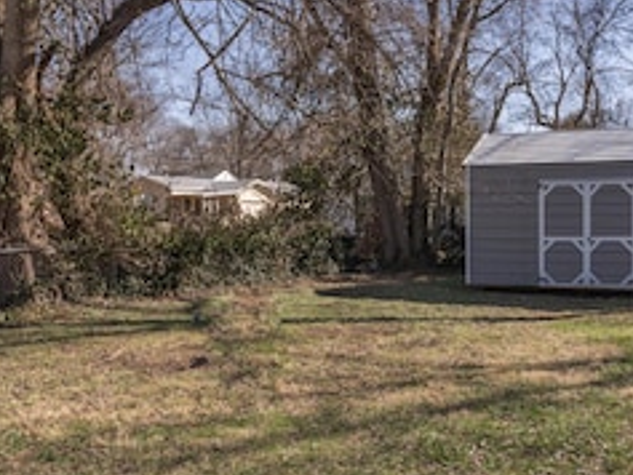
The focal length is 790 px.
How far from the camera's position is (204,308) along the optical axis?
10.5 meters

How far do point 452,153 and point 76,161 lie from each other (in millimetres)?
10487

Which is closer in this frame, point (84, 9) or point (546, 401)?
point (546, 401)

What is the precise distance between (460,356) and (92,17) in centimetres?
659

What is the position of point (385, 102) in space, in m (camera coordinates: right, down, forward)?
(1.15, -2.10, 12.28)

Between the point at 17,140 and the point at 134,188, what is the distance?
8.76 ft

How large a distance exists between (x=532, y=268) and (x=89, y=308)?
6775 millimetres

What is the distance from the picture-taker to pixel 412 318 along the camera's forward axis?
9763 mm

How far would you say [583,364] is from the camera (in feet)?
21.7

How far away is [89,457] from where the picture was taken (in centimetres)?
478

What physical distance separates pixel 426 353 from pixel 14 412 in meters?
3.48

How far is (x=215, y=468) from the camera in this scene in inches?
176

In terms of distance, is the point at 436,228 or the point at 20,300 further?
the point at 436,228

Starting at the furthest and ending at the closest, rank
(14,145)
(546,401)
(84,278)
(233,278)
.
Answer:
1. (233,278)
2. (84,278)
3. (14,145)
4. (546,401)

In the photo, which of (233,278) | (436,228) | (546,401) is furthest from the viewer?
(436,228)

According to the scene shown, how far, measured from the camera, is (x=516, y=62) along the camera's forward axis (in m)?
24.9

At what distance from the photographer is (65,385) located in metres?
6.60

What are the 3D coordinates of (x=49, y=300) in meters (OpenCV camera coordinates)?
(-3.26, 0.81, 10.60)

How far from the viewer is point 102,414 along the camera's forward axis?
18.6 feet

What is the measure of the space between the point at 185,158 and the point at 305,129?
36004mm

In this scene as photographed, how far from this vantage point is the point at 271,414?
5478 millimetres

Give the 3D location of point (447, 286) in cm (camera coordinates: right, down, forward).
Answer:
(239, 89, 1376)
